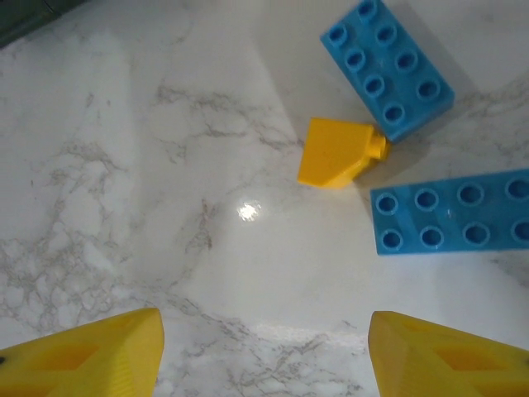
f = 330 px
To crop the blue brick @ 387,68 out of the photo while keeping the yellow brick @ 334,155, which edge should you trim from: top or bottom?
top
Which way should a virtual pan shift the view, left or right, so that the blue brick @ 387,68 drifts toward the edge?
left
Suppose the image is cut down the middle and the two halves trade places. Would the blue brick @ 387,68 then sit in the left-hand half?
yes
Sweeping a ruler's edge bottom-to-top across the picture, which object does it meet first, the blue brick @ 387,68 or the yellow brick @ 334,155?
the yellow brick
